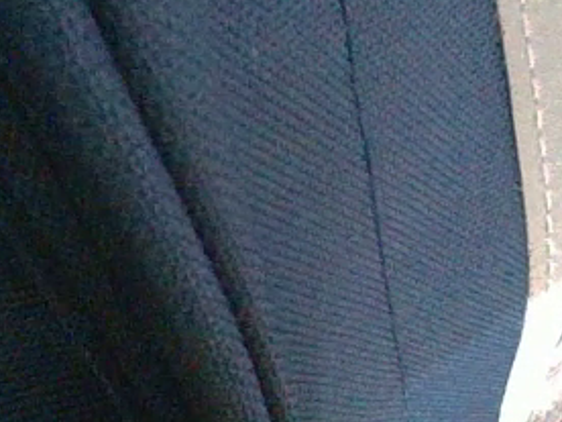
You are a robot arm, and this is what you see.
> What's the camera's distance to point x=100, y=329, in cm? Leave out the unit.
7.7
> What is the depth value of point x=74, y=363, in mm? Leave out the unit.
80
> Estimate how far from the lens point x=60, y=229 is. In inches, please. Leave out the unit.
2.8
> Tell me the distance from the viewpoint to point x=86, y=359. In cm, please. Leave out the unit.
8.0
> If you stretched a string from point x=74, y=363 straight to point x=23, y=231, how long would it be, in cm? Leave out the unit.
1.6
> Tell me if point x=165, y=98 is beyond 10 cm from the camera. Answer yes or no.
No
